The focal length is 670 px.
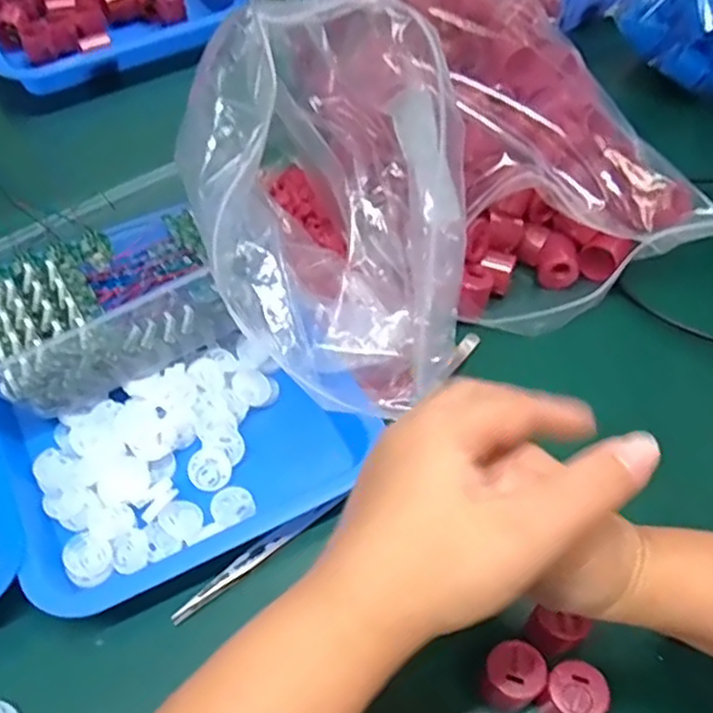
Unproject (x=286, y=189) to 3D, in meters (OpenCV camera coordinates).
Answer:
(-0.059, -0.135, 0.577)

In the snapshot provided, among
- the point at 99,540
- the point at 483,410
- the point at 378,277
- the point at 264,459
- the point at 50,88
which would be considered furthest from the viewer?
the point at 50,88

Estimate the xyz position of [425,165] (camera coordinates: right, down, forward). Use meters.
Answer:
(0.039, -0.108, 0.409)

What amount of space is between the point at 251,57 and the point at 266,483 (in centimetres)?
23.4

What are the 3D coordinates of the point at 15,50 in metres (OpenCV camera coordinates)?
(-0.356, -0.314, 0.737)

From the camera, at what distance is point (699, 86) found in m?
0.678

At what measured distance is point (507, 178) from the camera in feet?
1.564

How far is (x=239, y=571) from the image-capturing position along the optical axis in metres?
0.368

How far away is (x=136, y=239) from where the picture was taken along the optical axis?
488mm

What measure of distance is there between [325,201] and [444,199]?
0.178 m

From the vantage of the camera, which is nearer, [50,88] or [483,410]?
[483,410]

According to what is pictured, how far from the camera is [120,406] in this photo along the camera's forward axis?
0.427m

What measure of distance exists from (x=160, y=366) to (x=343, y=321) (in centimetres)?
12.4

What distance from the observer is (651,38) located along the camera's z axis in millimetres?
655

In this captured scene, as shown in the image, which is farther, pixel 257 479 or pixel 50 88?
pixel 50 88

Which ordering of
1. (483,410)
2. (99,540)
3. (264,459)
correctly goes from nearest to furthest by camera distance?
(483,410), (99,540), (264,459)

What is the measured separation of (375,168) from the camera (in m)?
0.476

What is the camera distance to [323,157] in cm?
51.6

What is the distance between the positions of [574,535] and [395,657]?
69 millimetres

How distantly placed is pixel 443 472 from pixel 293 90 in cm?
35.5

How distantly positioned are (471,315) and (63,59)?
50.6cm

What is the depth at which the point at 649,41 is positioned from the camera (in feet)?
2.151
